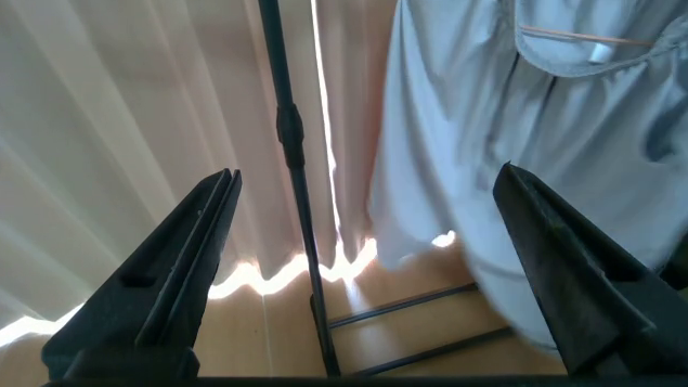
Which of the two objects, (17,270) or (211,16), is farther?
(17,270)

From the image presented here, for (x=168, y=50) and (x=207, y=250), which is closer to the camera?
(x=207, y=250)

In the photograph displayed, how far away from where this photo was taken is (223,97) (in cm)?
73.0

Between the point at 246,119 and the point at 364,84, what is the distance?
0.276 m

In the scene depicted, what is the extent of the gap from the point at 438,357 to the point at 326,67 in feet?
2.759

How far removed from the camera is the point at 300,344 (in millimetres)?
1059

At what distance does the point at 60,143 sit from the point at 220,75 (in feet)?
1.186

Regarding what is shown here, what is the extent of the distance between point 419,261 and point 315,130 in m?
0.638

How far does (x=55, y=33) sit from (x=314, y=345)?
95.0cm

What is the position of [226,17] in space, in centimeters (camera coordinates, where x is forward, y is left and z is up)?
(64.3, 21.6, 32.4)

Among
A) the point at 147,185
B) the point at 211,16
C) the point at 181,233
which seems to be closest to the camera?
the point at 181,233

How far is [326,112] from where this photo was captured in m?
0.795

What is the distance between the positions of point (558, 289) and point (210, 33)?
701 millimetres

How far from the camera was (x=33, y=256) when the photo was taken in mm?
890

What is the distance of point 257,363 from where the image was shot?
102.7 cm

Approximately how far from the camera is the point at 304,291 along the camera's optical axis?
117.1 centimetres

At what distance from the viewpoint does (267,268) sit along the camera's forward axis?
1153 millimetres

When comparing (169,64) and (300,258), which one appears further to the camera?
(300,258)

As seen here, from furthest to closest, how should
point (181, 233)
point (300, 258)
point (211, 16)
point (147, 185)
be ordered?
point (300, 258), point (147, 185), point (211, 16), point (181, 233)

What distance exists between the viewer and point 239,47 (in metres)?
0.686

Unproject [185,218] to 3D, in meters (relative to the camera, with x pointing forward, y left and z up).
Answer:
(0.101, 0.046, -0.007)

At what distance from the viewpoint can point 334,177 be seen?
3.084 ft

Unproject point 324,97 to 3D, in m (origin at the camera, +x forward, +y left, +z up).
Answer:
(0.768, 0.043, 0.211)
